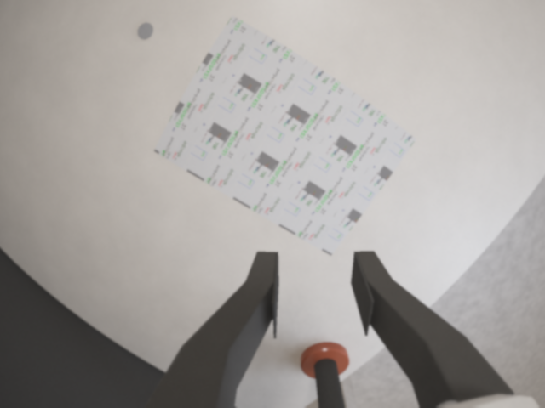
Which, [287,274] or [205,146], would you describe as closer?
[205,146]

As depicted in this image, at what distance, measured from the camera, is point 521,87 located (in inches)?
14.10

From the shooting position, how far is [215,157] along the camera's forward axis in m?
0.42

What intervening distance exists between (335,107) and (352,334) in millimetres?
381

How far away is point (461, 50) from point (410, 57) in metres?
0.08

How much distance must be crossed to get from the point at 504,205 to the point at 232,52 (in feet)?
1.58

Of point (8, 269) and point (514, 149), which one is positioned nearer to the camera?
point (514, 149)

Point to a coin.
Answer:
[145,31]

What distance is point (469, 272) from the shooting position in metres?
1.34

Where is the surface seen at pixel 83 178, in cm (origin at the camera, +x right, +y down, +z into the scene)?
(-29.4, -4.0, 43.1)

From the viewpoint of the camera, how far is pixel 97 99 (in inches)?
15.41

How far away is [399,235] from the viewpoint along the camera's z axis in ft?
1.46

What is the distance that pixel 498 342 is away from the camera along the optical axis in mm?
1527

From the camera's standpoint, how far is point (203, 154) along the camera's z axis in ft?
1.36

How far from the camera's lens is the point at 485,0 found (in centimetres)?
31.9

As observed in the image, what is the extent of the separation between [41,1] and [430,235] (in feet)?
2.40

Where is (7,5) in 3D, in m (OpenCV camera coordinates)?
(-0.469, -0.338, 0.332)

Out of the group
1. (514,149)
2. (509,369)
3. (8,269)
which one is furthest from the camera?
(509,369)
